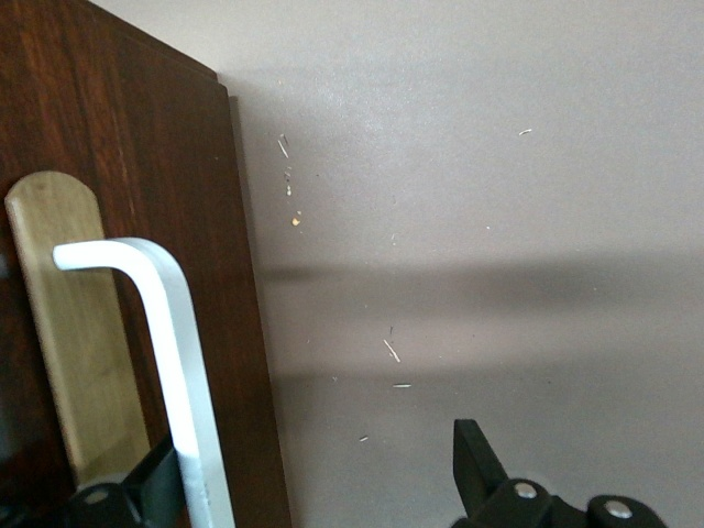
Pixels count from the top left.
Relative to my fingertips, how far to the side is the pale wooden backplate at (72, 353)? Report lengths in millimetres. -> 74 millimetres left, roughly.
